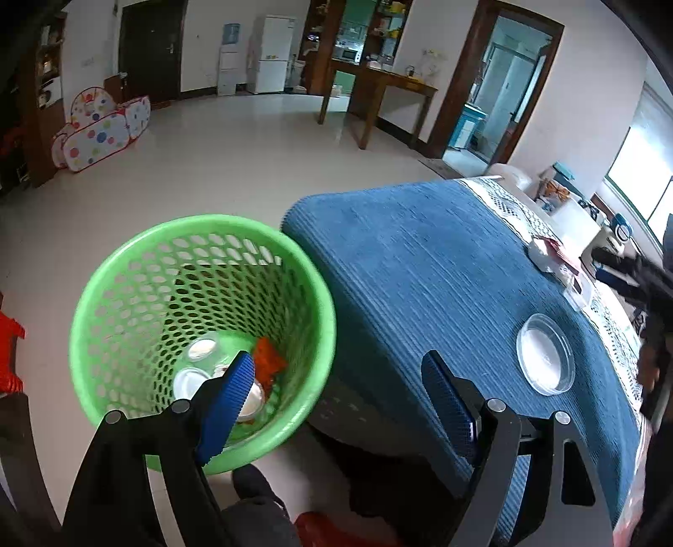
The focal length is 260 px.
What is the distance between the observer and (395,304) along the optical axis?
214mm

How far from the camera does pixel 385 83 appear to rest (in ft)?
5.482

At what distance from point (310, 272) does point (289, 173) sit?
160.0cm

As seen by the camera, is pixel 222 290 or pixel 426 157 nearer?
pixel 222 290

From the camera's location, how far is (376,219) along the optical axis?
0.921ft

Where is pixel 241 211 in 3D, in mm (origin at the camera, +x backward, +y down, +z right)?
(-1290, -405, -505)

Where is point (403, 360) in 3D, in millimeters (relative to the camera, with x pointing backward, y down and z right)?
(-190, 57, 52)

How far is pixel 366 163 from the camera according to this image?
195.4cm

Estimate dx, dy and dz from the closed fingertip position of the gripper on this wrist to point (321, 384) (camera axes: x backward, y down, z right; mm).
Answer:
(-55, 39, -10)

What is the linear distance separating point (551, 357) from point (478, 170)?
11.010 ft

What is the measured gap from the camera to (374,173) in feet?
6.120

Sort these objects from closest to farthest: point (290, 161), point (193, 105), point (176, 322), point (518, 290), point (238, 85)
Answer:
1. point (518, 290)
2. point (176, 322)
3. point (290, 161)
4. point (193, 105)
5. point (238, 85)

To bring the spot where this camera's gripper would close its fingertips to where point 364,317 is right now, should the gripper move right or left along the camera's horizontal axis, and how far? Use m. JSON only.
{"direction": "right", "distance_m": 0.024}

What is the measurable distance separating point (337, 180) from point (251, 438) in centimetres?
174.2

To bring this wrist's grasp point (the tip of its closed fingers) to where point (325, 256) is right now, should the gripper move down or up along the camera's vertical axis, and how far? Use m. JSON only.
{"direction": "up", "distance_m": 0.062}

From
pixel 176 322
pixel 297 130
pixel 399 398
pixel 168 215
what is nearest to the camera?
pixel 399 398

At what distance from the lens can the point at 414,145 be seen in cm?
247.2

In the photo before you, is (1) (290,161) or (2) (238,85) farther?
(2) (238,85)

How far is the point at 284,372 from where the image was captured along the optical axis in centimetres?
34.4

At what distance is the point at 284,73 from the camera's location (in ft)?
9.871

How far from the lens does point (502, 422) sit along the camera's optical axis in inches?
2.29

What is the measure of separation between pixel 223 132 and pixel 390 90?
6.343 feet

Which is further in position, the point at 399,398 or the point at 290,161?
the point at 290,161

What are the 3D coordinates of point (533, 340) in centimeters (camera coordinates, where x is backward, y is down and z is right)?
(-22.0, 5.9, 21.7)

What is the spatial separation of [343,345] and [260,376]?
17.7 centimetres

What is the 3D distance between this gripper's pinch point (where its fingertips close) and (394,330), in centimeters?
8.4

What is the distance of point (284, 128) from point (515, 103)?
3.565m
